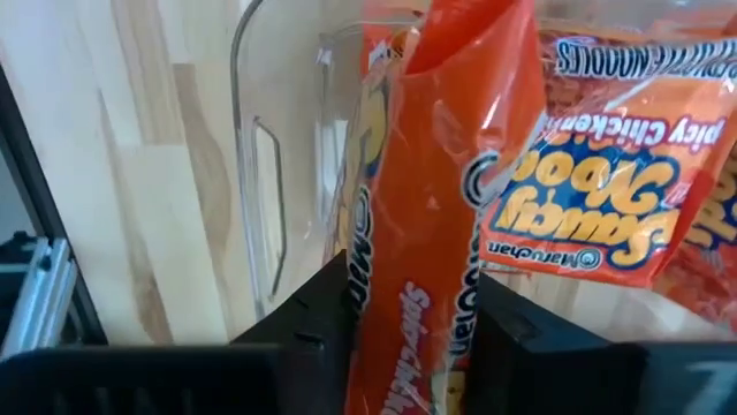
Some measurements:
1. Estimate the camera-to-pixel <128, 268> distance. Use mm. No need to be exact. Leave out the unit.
262
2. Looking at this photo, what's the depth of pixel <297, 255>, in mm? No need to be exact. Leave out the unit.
256
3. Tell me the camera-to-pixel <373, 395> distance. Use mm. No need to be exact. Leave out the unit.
79
